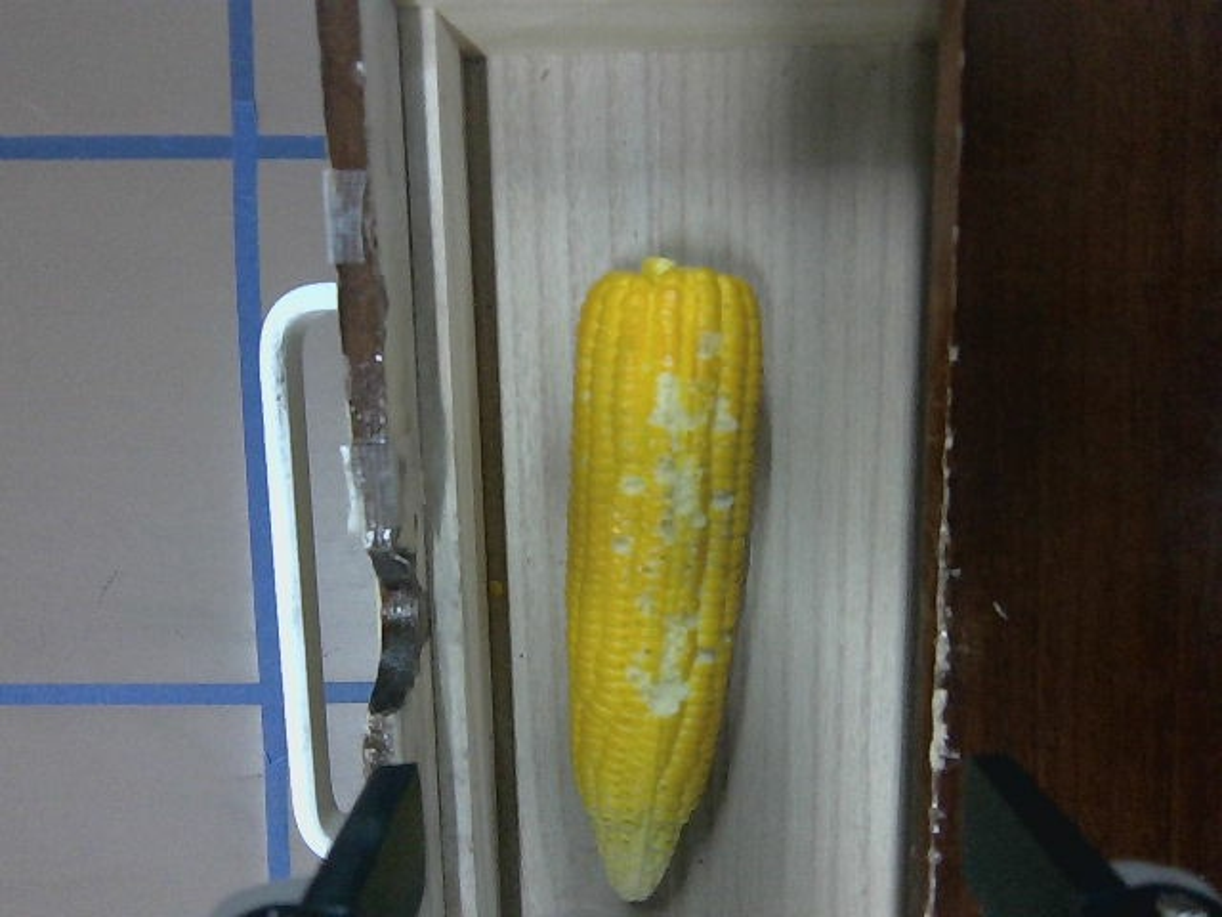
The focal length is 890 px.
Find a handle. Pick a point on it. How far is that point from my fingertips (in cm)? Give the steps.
Where the fingertips would meet: at (684, 779), depth ≈ 16.0 cm
Handle: at (308, 304), depth ≈ 23.7 cm
Ahead = object depth - fingertip depth = 23.7 - 16.0 = 7.7 cm
Right of the fingertips ≈ -9.5 cm
Down from the fingertips ≈ -10.0 cm
Total distance = √(ahead² + right² + down²) = √(7.7² + (-9.5)² + (-10.0)²) = 15.8 cm
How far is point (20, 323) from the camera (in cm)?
38.3
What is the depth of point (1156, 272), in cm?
18.2
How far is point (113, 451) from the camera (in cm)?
39.0
